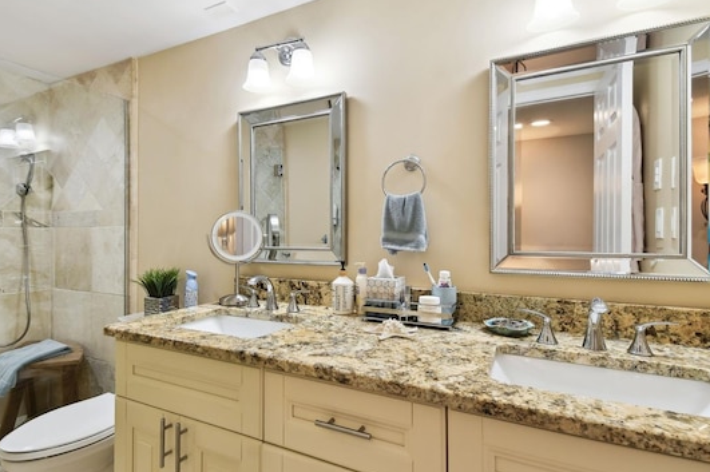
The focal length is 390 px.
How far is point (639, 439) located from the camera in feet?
2.13

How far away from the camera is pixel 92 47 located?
1996mm

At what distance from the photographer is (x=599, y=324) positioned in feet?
3.41

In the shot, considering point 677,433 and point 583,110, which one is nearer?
point 677,433

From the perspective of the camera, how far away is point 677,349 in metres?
1.06

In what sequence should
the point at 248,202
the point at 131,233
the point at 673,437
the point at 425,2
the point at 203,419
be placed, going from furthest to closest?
the point at 131,233
the point at 248,202
the point at 425,2
the point at 203,419
the point at 673,437

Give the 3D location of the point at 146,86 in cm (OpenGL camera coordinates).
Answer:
(-117, 84, -209)

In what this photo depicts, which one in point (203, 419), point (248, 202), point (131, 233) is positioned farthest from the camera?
point (131, 233)

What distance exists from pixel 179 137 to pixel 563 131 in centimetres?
174

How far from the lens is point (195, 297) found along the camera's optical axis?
182 centimetres

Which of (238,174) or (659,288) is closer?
(659,288)

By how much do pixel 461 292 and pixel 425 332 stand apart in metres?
0.24

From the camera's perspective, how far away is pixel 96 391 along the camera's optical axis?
2.09m

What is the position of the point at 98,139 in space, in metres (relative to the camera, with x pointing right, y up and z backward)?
(-1.47, 0.55, -2.12)

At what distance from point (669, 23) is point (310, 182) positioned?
1242 millimetres

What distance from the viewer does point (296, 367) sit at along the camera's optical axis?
93 cm

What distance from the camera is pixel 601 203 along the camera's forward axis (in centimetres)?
119

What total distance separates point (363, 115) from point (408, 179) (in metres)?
0.33

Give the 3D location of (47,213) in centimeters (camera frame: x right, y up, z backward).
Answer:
(-167, 12, -201)

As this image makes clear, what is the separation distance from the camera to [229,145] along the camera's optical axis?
1.83 metres

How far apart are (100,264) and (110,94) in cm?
99

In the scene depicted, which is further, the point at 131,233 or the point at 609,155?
the point at 131,233

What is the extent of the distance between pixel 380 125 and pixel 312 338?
33.6 inches
